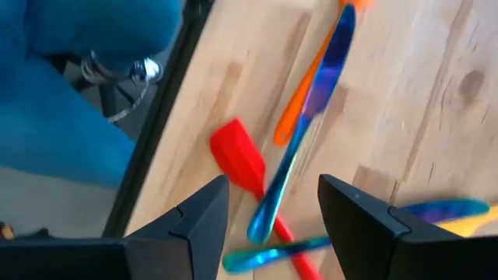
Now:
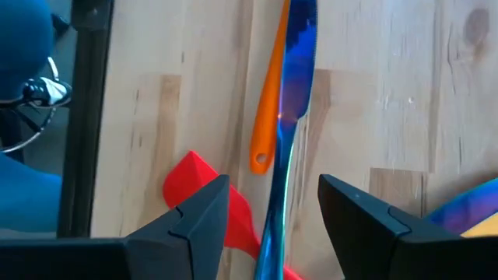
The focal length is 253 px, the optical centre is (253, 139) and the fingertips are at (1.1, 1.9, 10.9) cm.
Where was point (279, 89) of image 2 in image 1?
[308, 91]
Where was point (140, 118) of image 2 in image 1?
[207, 86]
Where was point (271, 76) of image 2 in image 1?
[305, 80]
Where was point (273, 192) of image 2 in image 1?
[284, 161]
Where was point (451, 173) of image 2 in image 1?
[419, 185]
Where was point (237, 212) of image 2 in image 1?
[256, 167]
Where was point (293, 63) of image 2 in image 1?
[323, 76]
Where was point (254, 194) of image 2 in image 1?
[270, 158]
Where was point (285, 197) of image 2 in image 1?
[290, 169]
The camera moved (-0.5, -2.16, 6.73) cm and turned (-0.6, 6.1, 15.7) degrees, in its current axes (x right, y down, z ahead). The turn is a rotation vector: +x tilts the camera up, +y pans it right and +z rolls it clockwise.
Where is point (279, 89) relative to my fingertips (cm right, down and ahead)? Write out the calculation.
Match in image 1: (308, 91)
Lens distortion: small
With the camera's turn undone = (308, 91) rotated by (0.6, -6.1, -15.7) degrees = (266, 80)
Disparity in x = 266 - 279 = -13 px
Pixels from centre = 266 - 253 = 13 px
Depth = (focal length * move right - pixels from centre * move ahead) / disparity = (253 * (-0.5) - 13 * 6.73) / (-13) = (-126.5 - 87.49) / (-13) = -213.99 / (-13) = 16.5 cm
Right of the camera = (x - centre x) * depth / focal length = (279 - 253) * 16.5 / 253 = 1.7 cm
Down from the camera = (y - centre y) * depth / focal length = (89 - 139) * 16.5 / 253 = -3.3 cm
From the fingertips = (right, down, depth) - fingertips = (1.7, -3.3, 16.5) - (1.1, 1.9, 10.9) = (0.6, -5.2, 5.6) cm
Between the fingers? no
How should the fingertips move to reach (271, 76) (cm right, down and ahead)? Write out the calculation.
Match in image 1: (305, 80)
Lens distortion: small
With the camera's turn undone = (305, 80) rotated by (0.6, -6.1, -15.7) degrees = (260, 70)
Disparity in x = 260 - 271 = -11 px
Pixels from centre = 260 - 253 = 7 px
Depth = (focal length * move right - pixels from centre * move ahead) / disparity = (253 * (-0.5) - 7 * 6.73) / (-11) = (-126.5 - 47.11) / (-11) = -173.61 / (-11) = 15.8 cm
Right of the camera = (x - centre x) * depth / focal length = (271 - 253) * 15.8 / 253 = 1.1 cm
Down from the camera = (y - centre y) * depth / focal length = (76 - 139) * 15.8 / 253 = -3.9 cm
From the fingertips = (right, down, depth) - fingertips = (1.1, -3.9, 15.8) - (1.1, 1.9, 10.9) = (0.0, -5.8, 4.9) cm
Between the fingers? no
